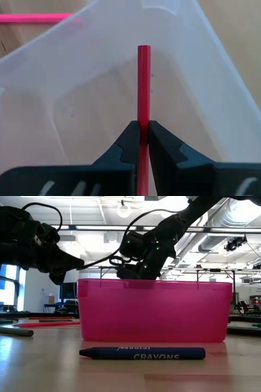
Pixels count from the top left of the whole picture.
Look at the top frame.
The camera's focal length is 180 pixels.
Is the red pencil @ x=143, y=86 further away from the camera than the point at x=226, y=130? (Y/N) N
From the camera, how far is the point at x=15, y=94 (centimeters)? 15.9 cm
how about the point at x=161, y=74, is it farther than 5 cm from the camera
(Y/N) Y
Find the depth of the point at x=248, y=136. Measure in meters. 0.119 m
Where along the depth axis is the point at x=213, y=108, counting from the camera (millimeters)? 125 mm
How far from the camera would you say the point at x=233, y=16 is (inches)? 5.0 in
